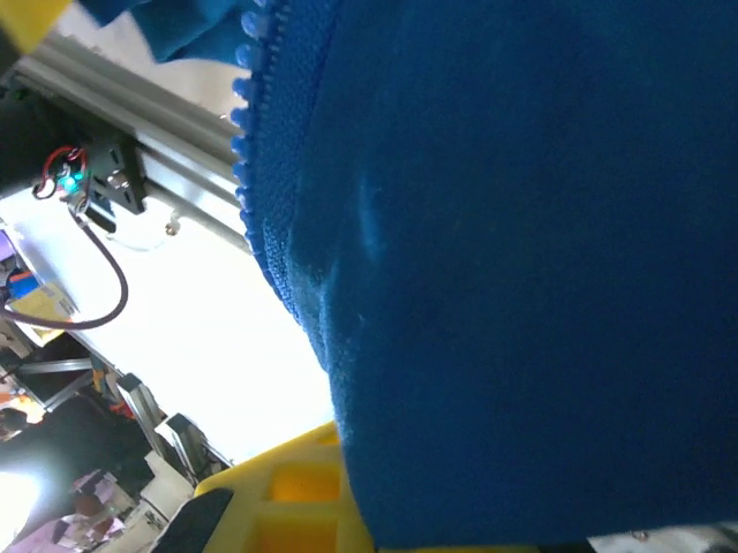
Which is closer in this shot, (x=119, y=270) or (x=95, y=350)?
(x=119, y=270)

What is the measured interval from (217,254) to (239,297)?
0.130ft

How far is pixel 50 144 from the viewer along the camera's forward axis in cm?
33.8

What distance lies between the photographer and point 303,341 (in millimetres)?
326

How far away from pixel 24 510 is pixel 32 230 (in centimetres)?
42.6

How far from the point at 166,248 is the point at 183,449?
483 mm

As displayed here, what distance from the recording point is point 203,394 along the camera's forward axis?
22.21 inches

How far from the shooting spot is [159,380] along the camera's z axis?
66.0 cm

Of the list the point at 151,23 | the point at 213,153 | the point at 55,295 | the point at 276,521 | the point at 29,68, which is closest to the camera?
the point at 276,521

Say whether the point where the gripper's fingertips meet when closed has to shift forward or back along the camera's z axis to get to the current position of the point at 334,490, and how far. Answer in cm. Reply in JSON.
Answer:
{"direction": "back", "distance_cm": 2.3}

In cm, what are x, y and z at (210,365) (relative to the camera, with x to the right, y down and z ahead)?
(-16.7, 9.5, 48.3)

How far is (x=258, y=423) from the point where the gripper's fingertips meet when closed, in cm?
44.4

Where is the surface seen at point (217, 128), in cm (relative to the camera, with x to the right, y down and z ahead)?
(-8.1, -8.0, 24.4)

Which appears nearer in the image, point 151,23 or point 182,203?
point 151,23

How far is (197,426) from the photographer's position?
696mm

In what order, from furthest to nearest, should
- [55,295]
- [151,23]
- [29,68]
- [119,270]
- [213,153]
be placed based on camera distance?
[55,295], [119,270], [29,68], [213,153], [151,23]

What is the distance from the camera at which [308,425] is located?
41.8 centimetres

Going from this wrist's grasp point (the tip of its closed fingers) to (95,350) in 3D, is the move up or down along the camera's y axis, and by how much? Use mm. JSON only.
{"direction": "down", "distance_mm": 103}

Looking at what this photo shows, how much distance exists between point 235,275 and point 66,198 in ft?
0.64

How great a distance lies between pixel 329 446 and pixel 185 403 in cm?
64.7

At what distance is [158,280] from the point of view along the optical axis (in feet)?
1.40

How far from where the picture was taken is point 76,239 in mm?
496

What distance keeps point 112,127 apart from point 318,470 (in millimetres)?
320

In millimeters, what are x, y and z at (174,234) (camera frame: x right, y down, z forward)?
(-147, -32, 346)

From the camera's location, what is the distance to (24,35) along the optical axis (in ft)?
0.47

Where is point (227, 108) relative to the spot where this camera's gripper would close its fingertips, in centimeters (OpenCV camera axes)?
(-7.2, -11.9, 13.4)

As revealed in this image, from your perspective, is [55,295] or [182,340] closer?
[182,340]
